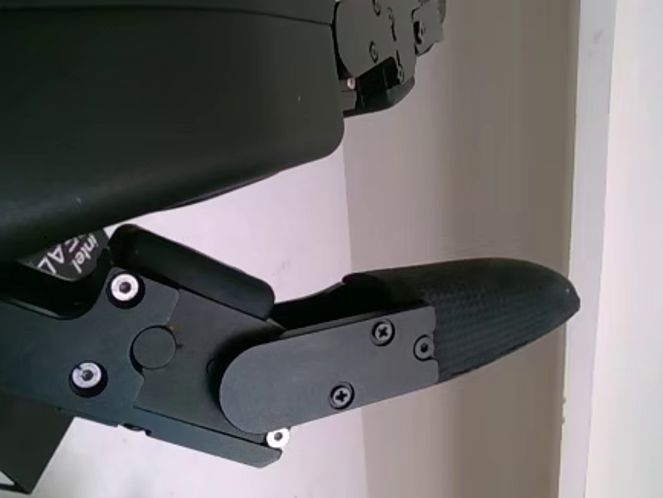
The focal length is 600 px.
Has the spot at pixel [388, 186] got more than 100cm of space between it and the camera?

nope

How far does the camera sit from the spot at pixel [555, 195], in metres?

0.519m

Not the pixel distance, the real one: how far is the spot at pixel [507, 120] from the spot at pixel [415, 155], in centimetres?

8.1cm

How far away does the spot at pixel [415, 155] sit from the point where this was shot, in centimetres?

54.3cm

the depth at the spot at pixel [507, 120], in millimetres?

511mm

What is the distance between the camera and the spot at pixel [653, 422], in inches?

23.5in

